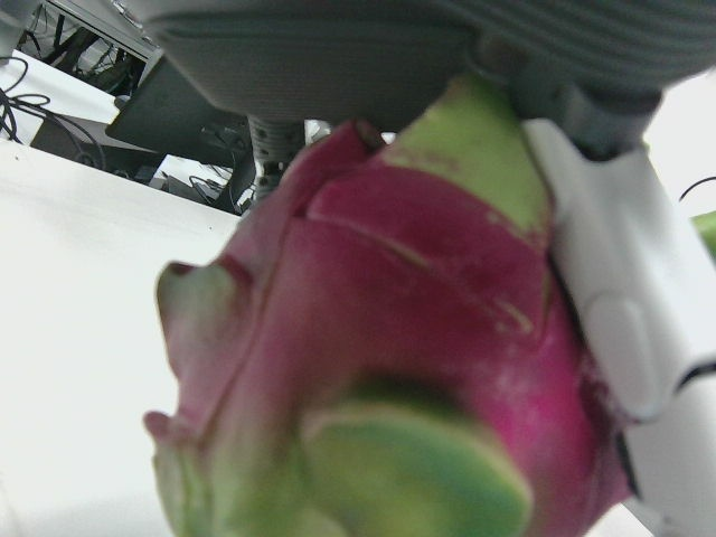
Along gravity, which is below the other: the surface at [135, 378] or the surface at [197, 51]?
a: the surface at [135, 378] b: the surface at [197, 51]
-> a
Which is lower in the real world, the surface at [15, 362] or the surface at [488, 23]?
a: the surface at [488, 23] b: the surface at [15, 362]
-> b
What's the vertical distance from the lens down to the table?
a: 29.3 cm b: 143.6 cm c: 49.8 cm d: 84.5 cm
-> a
